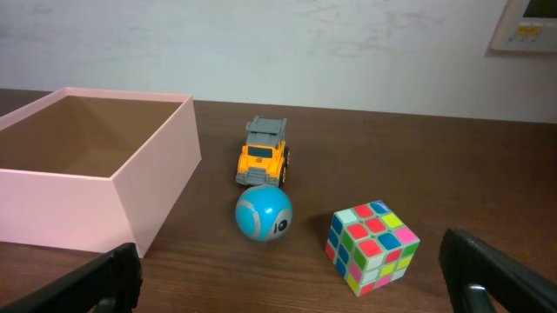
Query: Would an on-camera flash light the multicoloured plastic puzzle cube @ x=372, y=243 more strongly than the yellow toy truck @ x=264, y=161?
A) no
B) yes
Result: B) yes
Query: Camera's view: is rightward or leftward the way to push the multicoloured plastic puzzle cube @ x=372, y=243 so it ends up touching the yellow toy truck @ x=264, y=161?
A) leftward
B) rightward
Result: A) leftward
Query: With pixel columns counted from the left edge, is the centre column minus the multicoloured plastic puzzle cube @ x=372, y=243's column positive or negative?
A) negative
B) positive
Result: A) negative
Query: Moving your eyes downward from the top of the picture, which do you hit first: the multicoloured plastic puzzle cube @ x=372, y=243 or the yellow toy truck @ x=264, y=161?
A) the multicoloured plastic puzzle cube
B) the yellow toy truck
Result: B) the yellow toy truck
